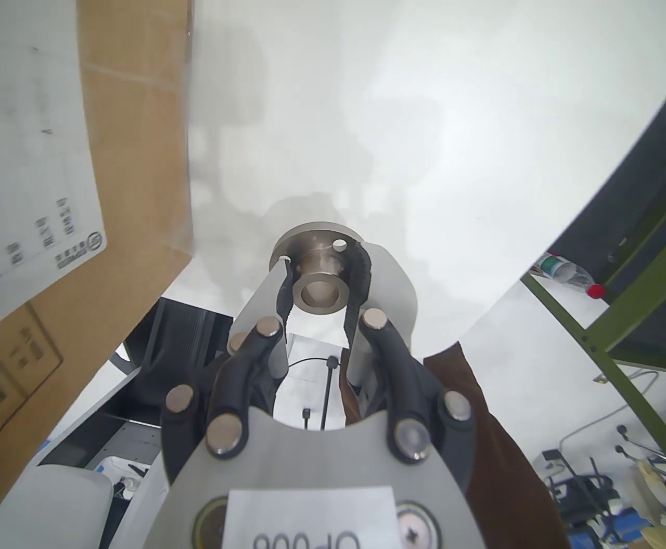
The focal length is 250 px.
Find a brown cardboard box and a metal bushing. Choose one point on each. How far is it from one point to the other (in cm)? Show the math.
Brown cardboard box: pixel (132, 46), depth ≈ 8.4 cm
Metal bushing: pixel (315, 248), depth ≈ 13.3 cm
Difference across the image ≈ 9.7 cm
Depth difference = 13.3 - 8.4 = 4.9 cm
Distance = √(difference across the image² + depth difference²) = √(9.7² + 4.9²) = 10.9 cm
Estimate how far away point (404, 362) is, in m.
0.073
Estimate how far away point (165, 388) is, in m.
0.646
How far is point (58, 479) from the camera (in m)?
0.333
